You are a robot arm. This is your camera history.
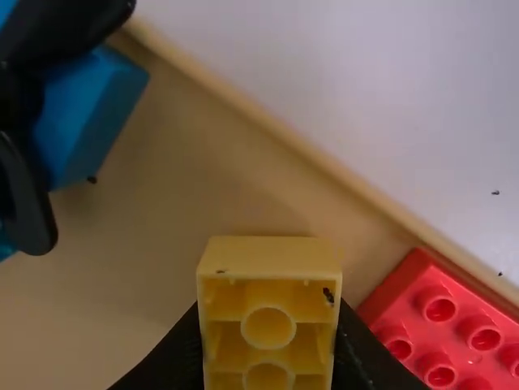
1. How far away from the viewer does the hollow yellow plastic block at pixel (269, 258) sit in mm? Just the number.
79
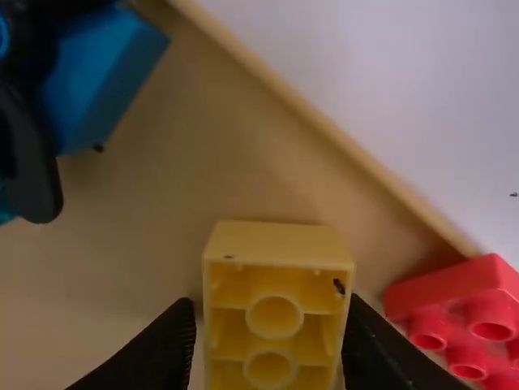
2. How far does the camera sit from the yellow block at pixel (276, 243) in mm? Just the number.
77
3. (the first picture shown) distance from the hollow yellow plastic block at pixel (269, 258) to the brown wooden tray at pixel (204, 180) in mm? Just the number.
29
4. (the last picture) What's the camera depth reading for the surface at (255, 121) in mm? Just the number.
81
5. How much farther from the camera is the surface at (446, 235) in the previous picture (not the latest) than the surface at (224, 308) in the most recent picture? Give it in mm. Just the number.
22
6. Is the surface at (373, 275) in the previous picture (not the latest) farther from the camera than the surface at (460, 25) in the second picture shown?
yes
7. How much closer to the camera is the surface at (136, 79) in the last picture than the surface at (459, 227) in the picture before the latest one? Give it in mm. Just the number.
20
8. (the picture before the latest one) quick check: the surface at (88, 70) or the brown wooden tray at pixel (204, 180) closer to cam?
surface at (88, 70)
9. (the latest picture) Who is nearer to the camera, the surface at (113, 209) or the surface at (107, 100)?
surface at (107, 100)
